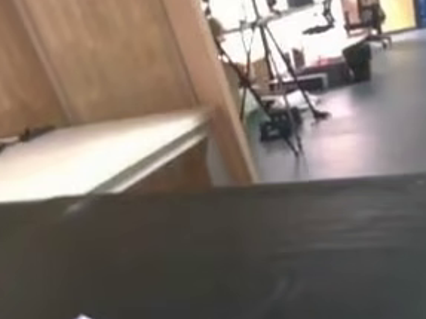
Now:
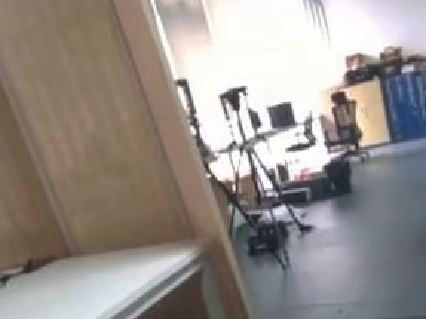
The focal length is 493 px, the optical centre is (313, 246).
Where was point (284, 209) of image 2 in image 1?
[299, 96]
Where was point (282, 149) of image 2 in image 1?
[299, 31]
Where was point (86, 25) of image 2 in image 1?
out of view
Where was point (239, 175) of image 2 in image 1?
[251, 58]
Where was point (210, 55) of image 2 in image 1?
out of view
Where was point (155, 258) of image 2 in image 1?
[156, 125]
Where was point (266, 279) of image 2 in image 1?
[278, 166]
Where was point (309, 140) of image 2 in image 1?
[328, 21]
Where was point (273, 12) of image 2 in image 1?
out of view
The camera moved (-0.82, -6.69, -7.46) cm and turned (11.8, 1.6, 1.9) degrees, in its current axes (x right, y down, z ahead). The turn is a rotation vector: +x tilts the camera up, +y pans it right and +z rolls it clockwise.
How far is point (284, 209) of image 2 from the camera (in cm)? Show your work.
Same point in image 1: (299, 96)
Lens distortion: small
With the camera's turn undone = (299, 96) rotated by (-11.8, -1.6, -1.9) degrees = (283, 202)
Parallax in y = 202 - 209 = -7 px, too small to triangulate
Depth: about 510.3 cm
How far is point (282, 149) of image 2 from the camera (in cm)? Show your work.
Same point in image 1: (299, 31)
Lens distortion: small
With the camera's turn undone = (299, 31) rotated by (-11.8, -1.6, -1.9) degrees = (281, 144)
Parallax in y = 144 - 149 = -5 px, too small to triangulate
Depth: about 584.5 cm
